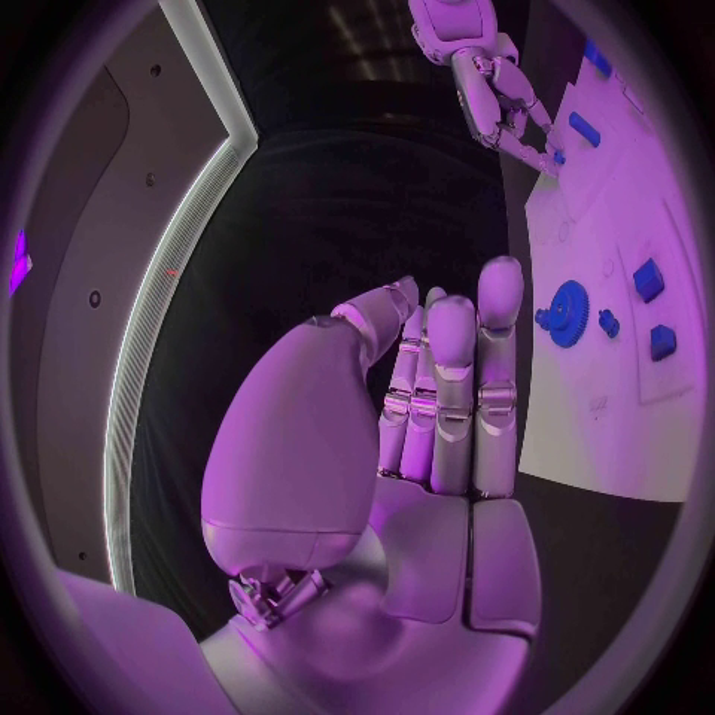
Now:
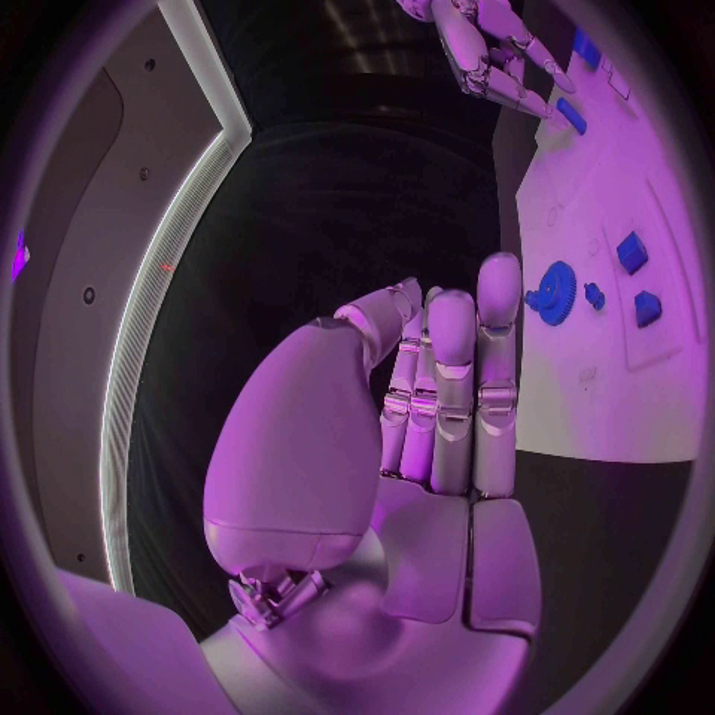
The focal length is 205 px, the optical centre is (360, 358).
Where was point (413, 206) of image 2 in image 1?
[419, 215]
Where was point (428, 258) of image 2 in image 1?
[434, 268]
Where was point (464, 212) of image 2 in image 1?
[470, 221]
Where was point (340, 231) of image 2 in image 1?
[345, 240]
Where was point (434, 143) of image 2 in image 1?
[439, 151]
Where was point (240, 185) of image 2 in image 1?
[246, 192]
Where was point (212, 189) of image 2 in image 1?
[217, 196]
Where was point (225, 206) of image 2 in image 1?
[231, 213]
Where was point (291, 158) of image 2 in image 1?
[296, 166]
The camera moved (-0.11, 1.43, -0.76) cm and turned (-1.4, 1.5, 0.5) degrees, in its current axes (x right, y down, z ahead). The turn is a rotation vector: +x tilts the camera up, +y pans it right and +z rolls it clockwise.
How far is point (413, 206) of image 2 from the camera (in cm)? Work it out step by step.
Same point in image 1: (419, 215)
Lens distortion: too large to triangulate
Estimated depth ≈ 69.4 cm
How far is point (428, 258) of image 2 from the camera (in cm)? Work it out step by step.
Same point in image 1: (434, 268)
Lens distortion: too large to triangulate
Estimated depth ≈ 65.7 cm
